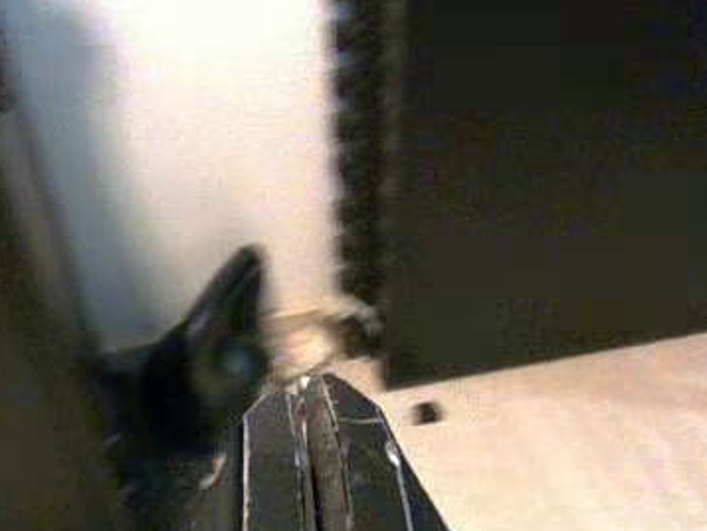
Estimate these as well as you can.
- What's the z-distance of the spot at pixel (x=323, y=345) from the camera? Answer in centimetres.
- About 109 cm.
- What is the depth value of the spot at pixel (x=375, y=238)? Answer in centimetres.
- Somewhere near 97 cm.
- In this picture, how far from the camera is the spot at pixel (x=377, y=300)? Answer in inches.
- It's about 39 in away.
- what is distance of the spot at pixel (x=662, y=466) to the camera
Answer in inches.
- Somewhere near 38 in.
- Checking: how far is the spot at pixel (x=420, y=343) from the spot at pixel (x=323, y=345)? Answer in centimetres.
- They're about 14 cm apart.
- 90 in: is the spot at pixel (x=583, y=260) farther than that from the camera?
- No.
